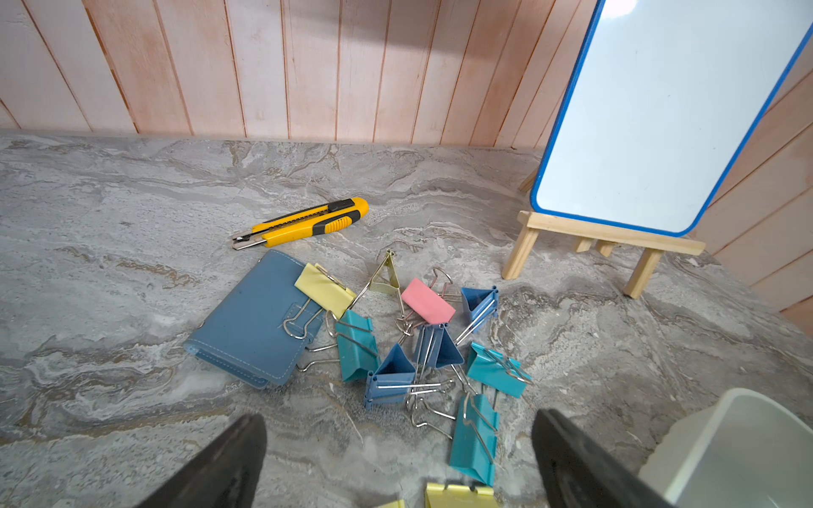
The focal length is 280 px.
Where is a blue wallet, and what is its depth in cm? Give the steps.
Pixel: (250, 324)
Edge pixels: (227, 295), (305, 346)
Apparent span = sqrt((305 - 227)**2 + (346 - 295)**2) = 93 px
True span ~ 7.6 cm
Depth = focal length * true span / apparent span = 280 * 7.6 / 93 = 22.9 cm
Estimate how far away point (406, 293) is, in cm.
27.4
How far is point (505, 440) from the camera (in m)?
0.235
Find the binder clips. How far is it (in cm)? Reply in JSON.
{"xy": [391, 373], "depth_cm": 19.7}
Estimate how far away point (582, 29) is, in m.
0.509
